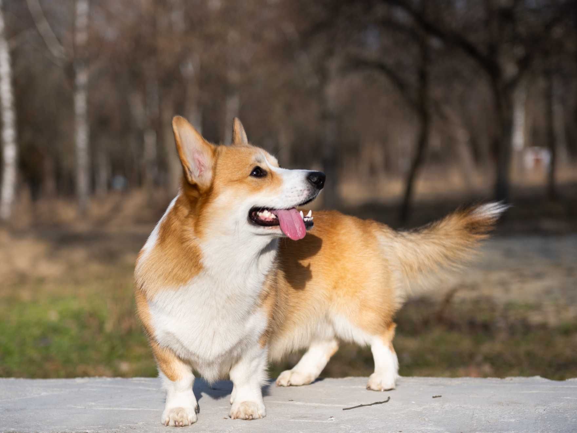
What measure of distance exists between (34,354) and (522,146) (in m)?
28.6

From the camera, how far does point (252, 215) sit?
306cm

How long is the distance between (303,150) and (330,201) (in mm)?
26895

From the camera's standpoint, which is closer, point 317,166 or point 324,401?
point 324,401

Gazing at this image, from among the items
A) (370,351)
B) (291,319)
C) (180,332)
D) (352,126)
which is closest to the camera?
(180,332)

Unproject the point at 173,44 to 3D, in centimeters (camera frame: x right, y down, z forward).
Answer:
(-381, -570, 2108)

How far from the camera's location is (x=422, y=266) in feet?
13.5

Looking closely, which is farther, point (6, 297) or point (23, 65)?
point (23, 65)

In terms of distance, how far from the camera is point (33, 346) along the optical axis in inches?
266

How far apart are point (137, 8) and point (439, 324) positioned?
17957 mm

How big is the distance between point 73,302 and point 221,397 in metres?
5.19

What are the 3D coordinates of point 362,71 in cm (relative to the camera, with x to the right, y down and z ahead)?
(196, -384, 1684)

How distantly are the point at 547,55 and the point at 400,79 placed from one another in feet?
11.5

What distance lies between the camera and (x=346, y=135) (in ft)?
150

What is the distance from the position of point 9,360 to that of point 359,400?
4.21 meters

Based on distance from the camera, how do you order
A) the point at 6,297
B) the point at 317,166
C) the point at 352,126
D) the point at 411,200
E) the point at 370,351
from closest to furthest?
the point at 370,351
the point at 6,297
the point at 411,200
the point at 317,166
the point at 352,126

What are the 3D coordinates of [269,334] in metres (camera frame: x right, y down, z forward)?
(-0.10, 0.63, 3.38)

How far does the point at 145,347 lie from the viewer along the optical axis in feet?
22.0

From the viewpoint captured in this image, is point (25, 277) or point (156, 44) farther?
point (156, 44)

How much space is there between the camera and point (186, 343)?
301 cm

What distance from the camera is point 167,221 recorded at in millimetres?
3215

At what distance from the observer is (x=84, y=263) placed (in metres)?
11.1

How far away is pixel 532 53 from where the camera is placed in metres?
14.1
